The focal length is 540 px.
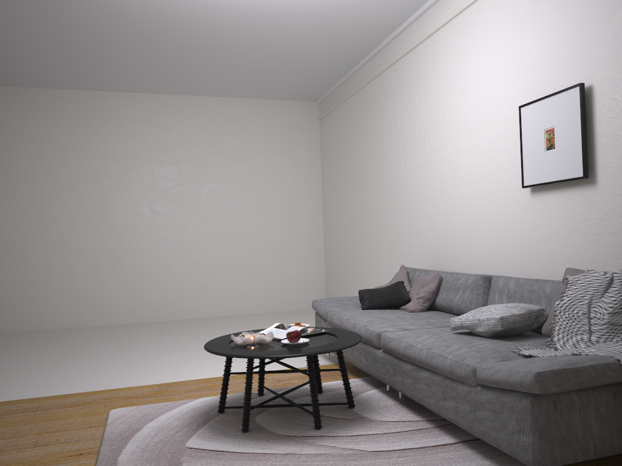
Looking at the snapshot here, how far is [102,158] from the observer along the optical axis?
24.2ft

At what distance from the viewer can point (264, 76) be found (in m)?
7.00

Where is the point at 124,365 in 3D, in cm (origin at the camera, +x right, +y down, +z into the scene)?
(-185, 117, 477)

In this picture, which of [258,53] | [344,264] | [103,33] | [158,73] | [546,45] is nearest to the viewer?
[546,45]

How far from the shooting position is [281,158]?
26.8 feet

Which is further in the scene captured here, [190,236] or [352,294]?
[190,236]

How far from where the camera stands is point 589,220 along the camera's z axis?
3.27 m

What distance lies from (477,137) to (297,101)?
14.6ft

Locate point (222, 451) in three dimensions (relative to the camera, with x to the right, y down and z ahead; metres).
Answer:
(-0.54, 1.07, 2.65)

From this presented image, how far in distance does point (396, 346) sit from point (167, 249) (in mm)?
5206

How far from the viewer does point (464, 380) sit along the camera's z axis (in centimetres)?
252

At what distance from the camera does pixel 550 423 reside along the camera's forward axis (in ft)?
6.90

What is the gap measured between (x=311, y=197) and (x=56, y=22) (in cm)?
420

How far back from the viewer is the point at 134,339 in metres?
6.12

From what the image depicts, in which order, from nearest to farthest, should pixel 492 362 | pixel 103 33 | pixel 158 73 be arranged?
pixel 492 362
pixel 103 33
pixel 158 73

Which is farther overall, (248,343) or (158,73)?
(158,73)

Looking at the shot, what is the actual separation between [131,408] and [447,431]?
1.97m

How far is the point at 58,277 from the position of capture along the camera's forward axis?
282 inches

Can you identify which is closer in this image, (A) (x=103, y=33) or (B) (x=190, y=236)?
(A) (x=103, y=33)

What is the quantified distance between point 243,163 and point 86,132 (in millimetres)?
2163

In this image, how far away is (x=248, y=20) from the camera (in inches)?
206

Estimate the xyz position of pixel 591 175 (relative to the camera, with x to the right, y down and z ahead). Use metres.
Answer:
(1.56, -0.35, 3.24)

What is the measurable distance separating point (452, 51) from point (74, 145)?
523 centimetres
